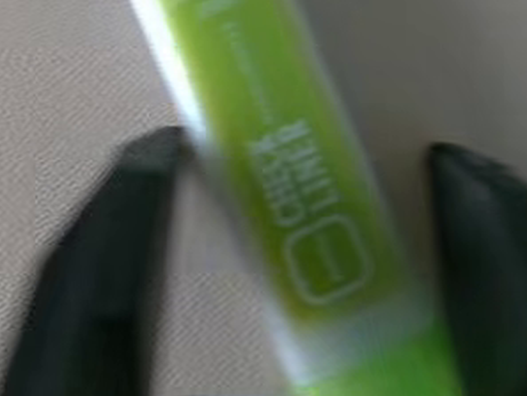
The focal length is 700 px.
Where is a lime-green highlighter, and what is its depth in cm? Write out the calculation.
Pixel: (359, 331)
Endpoints: (229, 204), (360, 150)
Size in pixels = √((360 - 229)² + (204 - 150)²) = 142 px
Actual size ≈ 2.2 cm
Depth = focal length × actual size / size in pixels = 700 × 2.2 / 142 = 10.8 cm
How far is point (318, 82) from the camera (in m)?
0.108
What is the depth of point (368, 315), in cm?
10.4
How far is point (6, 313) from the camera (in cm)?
12.7
